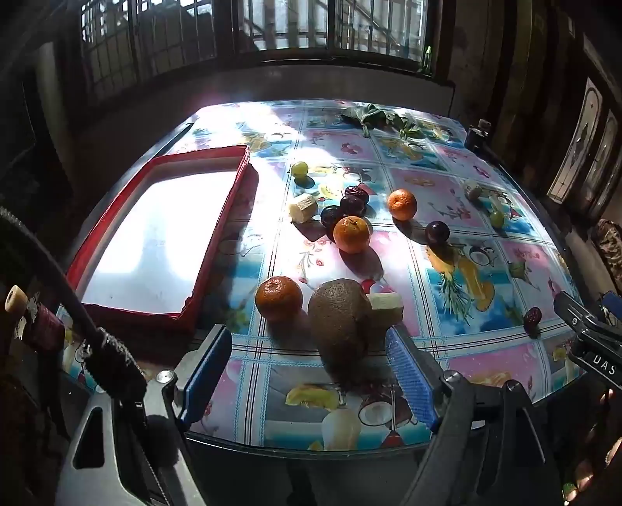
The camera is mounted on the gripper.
- depth at the spot at pixel (190, 272): 21.8 centimetres
- range to the spot at pixel (496, 280): 21.4 centimetres
- depth to the spot at pixel (181, 113): 111.8 centimetres
- more remote of the spot at pixel (226, 408) and the spot at pixel (436, 272): the spot at pixel (436, 272)
